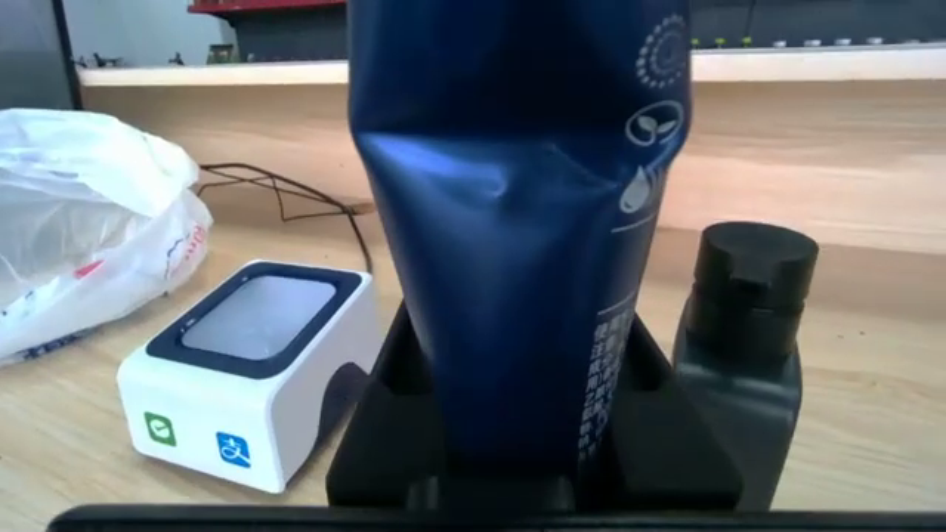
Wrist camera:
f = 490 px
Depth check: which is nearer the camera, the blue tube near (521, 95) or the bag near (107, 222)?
the blue tube
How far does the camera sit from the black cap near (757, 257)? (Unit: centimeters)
roughly 12.3 centimeters
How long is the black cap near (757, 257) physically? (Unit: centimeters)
roughly 4.0 centimeters
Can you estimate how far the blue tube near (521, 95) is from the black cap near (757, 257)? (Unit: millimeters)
roughly 105 millimeters
